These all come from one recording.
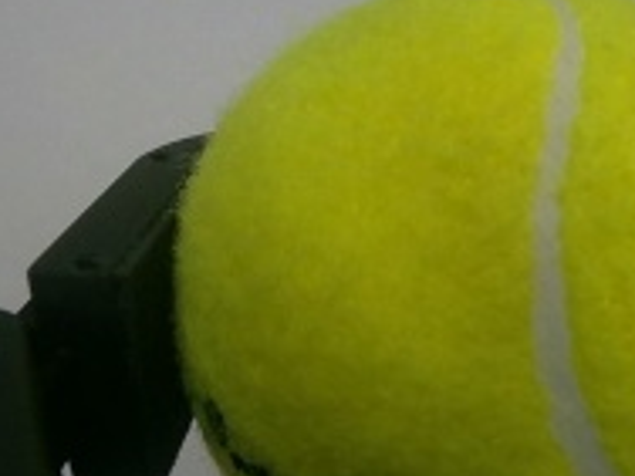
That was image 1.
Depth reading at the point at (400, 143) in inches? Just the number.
2
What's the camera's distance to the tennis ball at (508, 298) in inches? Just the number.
2
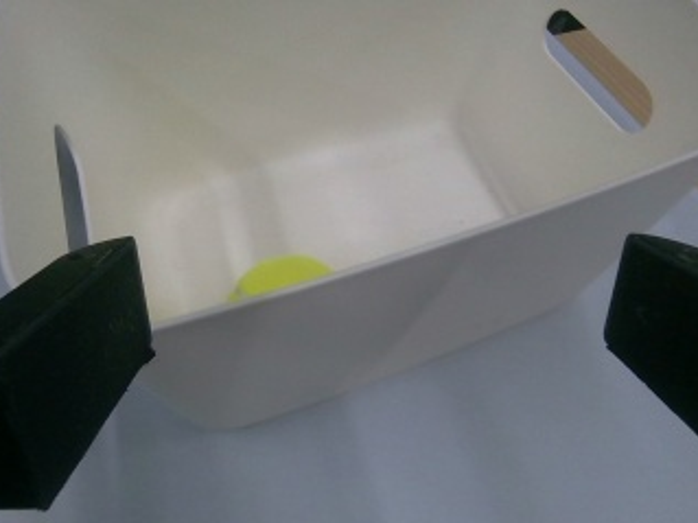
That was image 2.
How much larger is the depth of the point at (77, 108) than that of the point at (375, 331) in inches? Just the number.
2
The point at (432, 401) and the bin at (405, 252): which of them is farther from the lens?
point at (432, 401)
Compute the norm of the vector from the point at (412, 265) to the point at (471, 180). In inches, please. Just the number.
9
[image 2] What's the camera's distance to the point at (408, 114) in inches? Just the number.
13
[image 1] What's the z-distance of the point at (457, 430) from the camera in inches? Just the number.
2
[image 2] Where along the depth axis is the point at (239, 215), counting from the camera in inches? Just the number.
12
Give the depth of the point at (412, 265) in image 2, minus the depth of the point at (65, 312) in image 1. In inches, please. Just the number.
2
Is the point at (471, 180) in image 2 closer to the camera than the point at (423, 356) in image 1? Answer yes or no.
No
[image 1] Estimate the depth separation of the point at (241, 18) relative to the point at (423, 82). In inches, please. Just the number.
7
